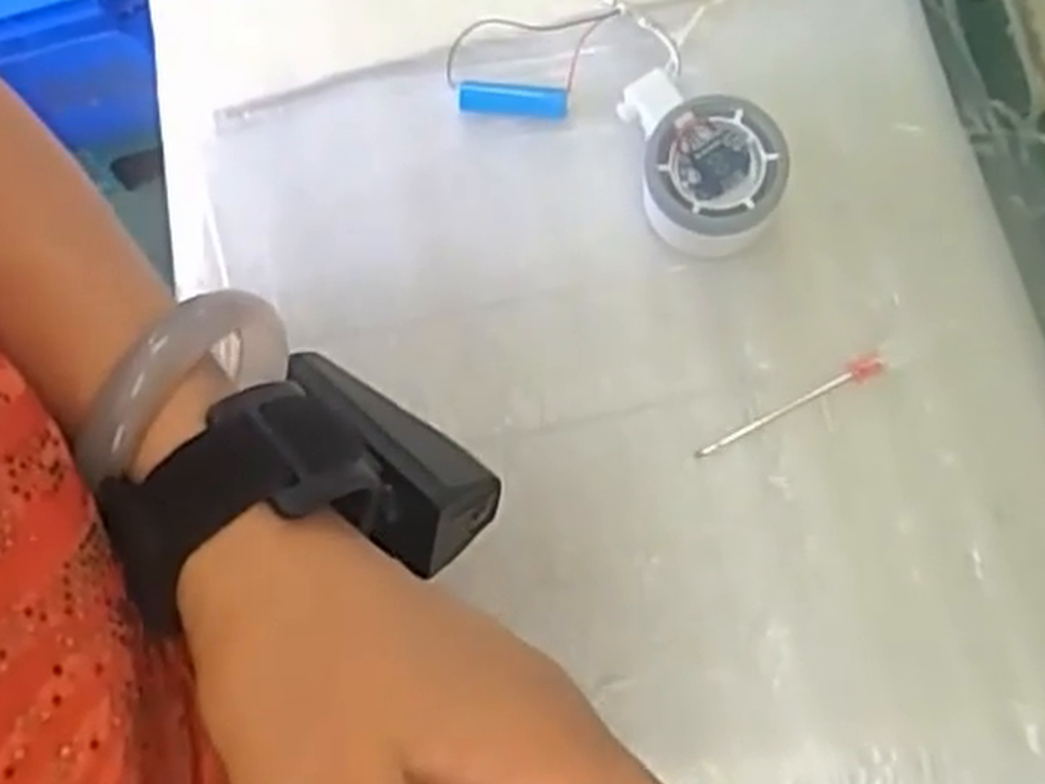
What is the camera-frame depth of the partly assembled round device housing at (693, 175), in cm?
48.2
